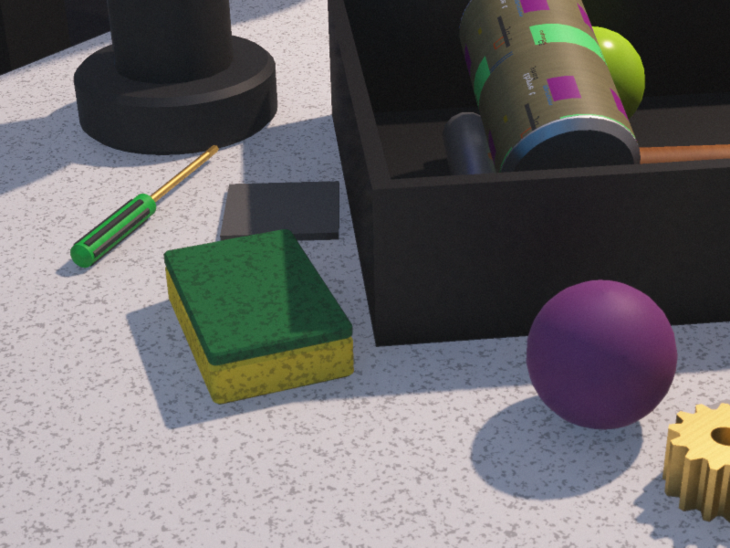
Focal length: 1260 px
Query: Guess how far the point at (529, 339) is from the lens.
[1] 18.9 inches
[2] 10.5 inches
Result: [1]
Query: Guess how far the tile at (283, 210) is from the lens.
[1] 25.5 inches
[2] 13.4 inches
Result: [1]
Query: Guess how far the point at (101, 5) is from the lens.
[1] 66.5 inches
[2] 142.9 inches
[3] 30.9 inches
[4] 14.4 inches
Result: [2]
Query: Guess how far the ball at (601, 354) is from the lens.
[1] 32.9 inches
[2] 17.9 inches
Result: [2]
Query: Guess how far the sponge at (257, 316) is from the lens.
[1] 20.4 inches
[2] 30.9 inches
Result: [1]
